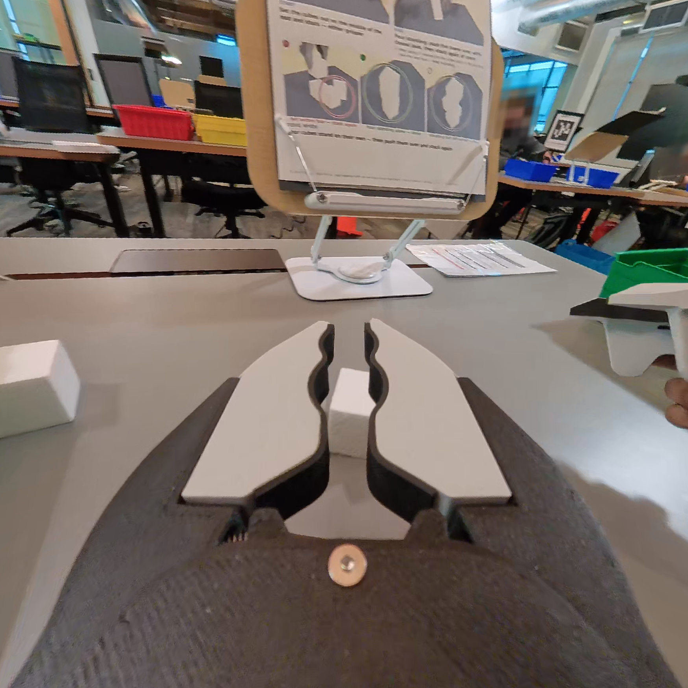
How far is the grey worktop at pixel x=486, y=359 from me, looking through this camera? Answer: roughly 37.7 centimeters
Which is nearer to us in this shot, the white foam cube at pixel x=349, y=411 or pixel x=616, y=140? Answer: the white foam cube at pixel x=349, y=411
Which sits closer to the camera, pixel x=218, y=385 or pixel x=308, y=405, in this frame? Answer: pixel x=308, y=405
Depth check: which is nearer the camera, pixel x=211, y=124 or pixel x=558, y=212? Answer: pixel x=211, y=124
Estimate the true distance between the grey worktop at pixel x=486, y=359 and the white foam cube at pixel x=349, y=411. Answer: roughly 23.0 centimeters
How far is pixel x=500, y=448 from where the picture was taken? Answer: roughly 7.1 centimeters
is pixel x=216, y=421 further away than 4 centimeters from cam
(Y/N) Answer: Y
